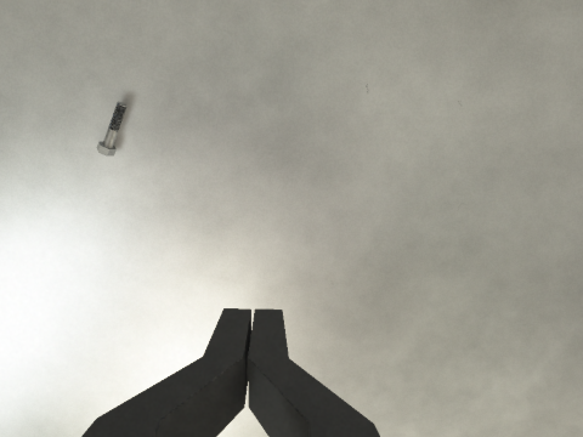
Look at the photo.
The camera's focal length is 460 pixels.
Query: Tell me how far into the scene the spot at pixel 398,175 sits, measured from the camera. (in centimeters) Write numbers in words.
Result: twenty-four centimetres
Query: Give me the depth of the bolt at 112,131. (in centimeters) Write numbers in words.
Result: twenty-two centimetres
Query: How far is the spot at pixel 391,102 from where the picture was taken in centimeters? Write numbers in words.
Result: twenty-three centimetres
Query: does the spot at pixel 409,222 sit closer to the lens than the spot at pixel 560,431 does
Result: yep
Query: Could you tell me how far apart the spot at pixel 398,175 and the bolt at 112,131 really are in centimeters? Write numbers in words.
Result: fourteen centimetres
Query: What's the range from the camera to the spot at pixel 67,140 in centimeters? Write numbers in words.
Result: twenty-three centimetres
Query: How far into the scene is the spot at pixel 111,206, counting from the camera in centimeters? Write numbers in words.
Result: twenty-five centimetres
